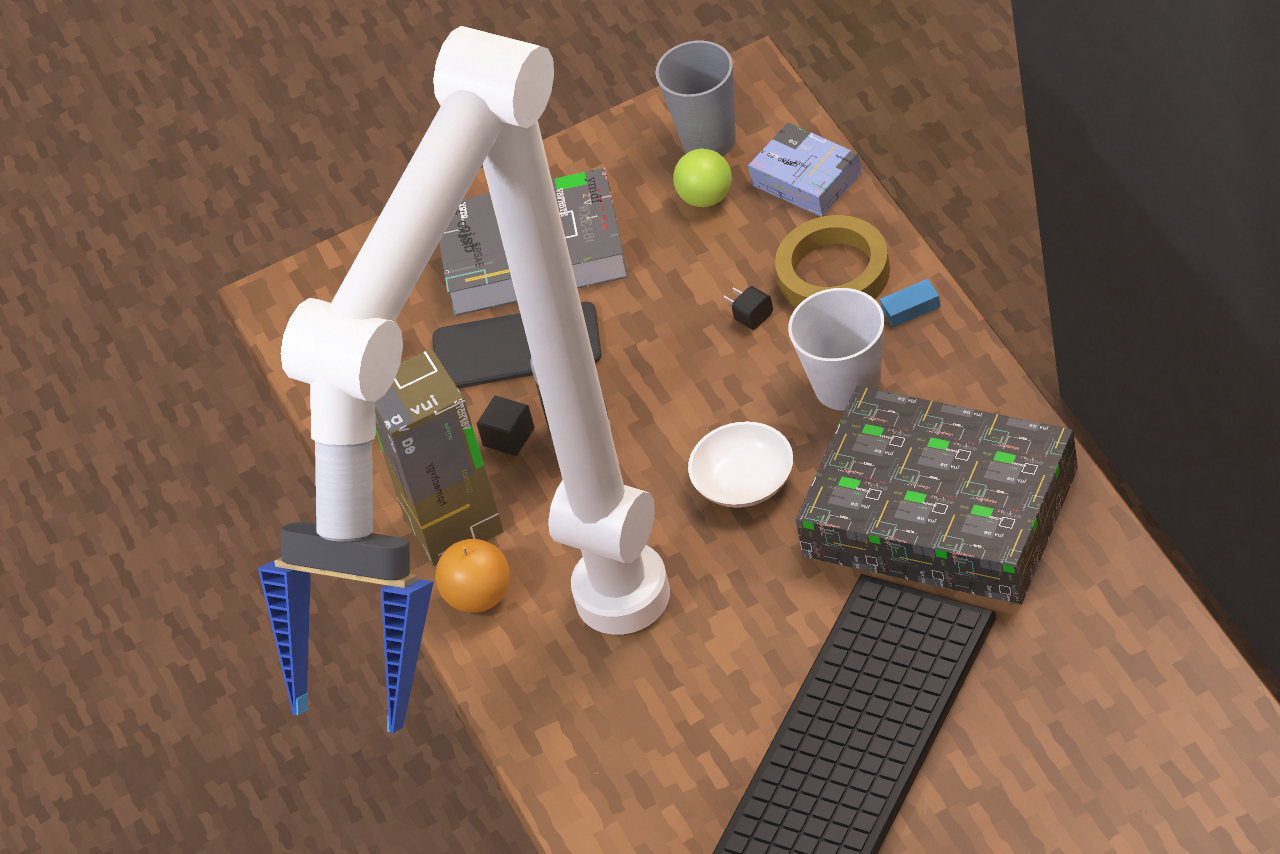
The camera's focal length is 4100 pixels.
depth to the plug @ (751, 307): 386 cm
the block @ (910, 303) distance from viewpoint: 385 cm
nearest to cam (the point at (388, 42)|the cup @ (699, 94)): the cup @ (699, 94)
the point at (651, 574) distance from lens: 367 cm
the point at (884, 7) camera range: 521 cm
